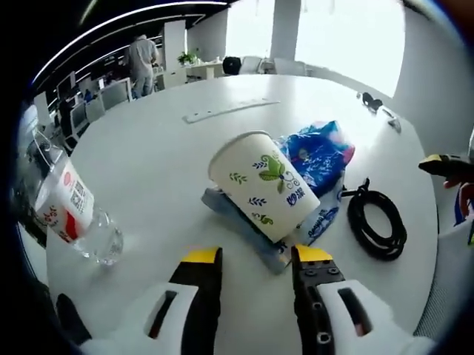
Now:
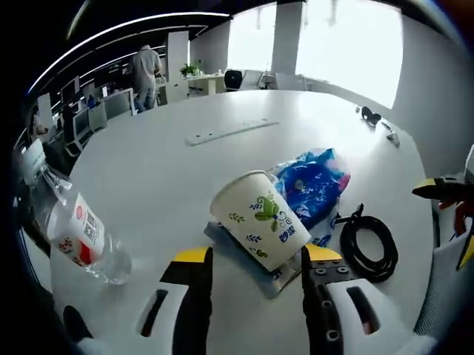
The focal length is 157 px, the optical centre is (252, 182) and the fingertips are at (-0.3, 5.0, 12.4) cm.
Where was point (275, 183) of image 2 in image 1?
[278, 147]
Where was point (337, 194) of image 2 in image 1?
[342, 167]
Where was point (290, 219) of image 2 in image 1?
[298, 180]
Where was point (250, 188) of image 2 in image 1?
[252, 146]
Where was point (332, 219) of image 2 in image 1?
[338, 191]
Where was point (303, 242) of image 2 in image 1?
[311, 210]
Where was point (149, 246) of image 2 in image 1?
[143, 222]
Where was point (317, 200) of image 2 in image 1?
[322, 170]
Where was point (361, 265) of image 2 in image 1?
[370, 241]
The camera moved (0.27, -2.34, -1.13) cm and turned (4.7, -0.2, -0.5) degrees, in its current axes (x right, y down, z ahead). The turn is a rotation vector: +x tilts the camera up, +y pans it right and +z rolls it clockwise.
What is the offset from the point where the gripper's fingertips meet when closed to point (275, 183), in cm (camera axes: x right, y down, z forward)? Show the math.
Same point in image 1: (278, 147)
Lens distortion: small
Without the rotation = (278, 147) rotated by (-4.7, 0.2, 0.5) degrees = (278, 161)
Disparity in y = 161 - 183 = -22 px
Pixels from centre = 161 - 182 = -21 px
Depth = (focal length * move down - pixels from centre * move ahead) / disparity = (157 * (-2.34) - (-21) * (-1.13)) / (-22) = (-367.38 - 23.73) / (-22) = -391.11 / (-22) = 17.8 cm
Right of the camera = (x - centre x) * depth / focal length = (275 - 252) * 17.8 / 157 = 2.6 cm
Down from the camera = (y - centre y) * depth / focal length = (183 - 182) * 17.8 / 157 = 0.1 cm
From the fingertips = (right, down, depth) - fingertips = (2.6, 0.1, 17.8) - (-0.3, 5.0, 12.4) = (2.9, -4.9, 5.4) cm
Between the fingers? no
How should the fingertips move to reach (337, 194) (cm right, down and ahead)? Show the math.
Same point in image 1: (342, 167)
Lens distortion: too large to triangulate
Depth ≈ 20.5 cm
Right of the camera ≈ 12.4 cm
Down from the camera ≈ 1.8 cm
From the fingertips = (right, down, depth) - fingertips = (12.4, 1.8, 20.5) - (-0.3, 5.0, 12.4) = (12.7, -3.2, 8.1) cm
Between the fingers? no
